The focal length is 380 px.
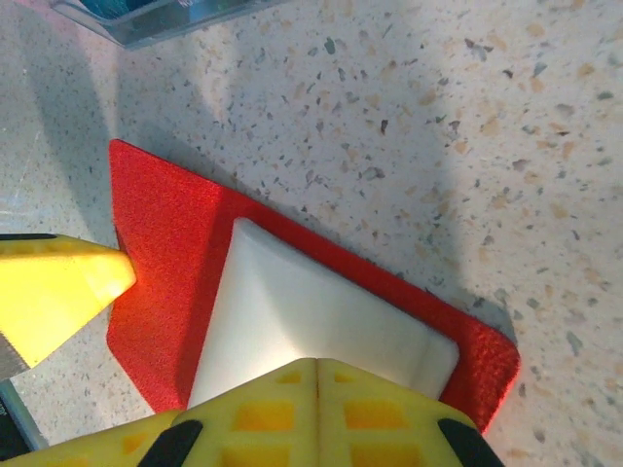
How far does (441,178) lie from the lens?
88 mm

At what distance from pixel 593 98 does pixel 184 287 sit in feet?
0.440

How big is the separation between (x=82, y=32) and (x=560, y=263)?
0.242 meters

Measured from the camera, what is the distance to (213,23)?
5.29 inches

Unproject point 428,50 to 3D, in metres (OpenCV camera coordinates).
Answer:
(0.027, -0.044, 0.088)

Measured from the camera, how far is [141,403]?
6.95 inches

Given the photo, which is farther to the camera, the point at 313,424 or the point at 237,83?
the point at 237,83

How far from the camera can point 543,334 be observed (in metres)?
0.076

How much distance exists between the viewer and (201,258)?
0.138 m

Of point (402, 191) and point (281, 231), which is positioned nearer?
point (402, 191)

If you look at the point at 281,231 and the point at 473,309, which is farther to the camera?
the point at 281,231

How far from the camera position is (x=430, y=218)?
0.294 feet

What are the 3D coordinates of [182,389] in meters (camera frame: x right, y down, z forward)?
(-0.052, 0.060, 0.150)

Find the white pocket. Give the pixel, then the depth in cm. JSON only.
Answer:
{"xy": [311, 302], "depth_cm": 10.0}

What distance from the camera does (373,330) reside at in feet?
0.300

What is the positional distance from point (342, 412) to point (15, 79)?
0.332 m

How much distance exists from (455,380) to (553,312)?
0.025 m

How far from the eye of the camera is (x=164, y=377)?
0.158 meters
